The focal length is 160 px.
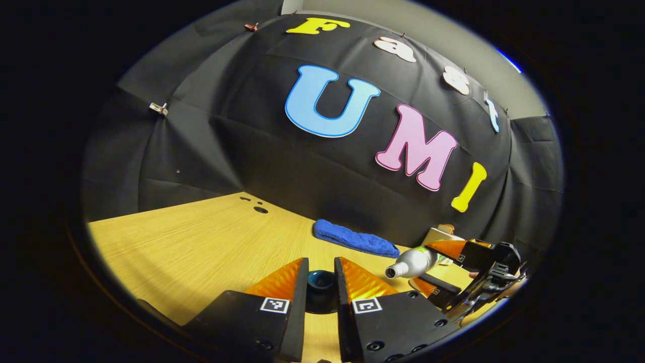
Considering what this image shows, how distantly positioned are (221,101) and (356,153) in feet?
2.09

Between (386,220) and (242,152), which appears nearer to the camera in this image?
(242,152)

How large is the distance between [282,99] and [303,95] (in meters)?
0.08

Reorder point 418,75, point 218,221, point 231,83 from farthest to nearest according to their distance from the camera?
point 418,75, point 231,83, point 218,221

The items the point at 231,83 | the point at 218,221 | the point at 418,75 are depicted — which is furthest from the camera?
the point at 418,75

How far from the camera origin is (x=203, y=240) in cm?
22.2

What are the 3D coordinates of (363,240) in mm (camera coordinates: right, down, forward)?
(146, 243, 591)

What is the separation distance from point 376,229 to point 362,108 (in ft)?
1.96

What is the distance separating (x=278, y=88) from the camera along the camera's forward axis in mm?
537

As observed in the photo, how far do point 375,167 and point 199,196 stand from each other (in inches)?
31.19

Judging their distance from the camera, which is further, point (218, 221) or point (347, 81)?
point (347, 81)

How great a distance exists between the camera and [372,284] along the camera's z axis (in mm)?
87

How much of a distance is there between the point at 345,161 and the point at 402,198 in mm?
307

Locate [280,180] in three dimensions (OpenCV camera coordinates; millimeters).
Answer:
(-188, -21, 658)

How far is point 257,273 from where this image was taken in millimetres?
212

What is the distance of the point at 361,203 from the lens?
0.66m

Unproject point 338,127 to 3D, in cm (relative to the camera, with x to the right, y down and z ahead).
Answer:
(5.0, -25.0, 59.2)

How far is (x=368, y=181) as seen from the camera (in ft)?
2.10

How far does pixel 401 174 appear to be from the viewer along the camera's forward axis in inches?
24.81

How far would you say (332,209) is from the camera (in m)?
0.68

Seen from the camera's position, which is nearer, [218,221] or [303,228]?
[218,221]

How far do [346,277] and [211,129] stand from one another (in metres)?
0.75

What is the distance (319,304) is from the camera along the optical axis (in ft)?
0.30
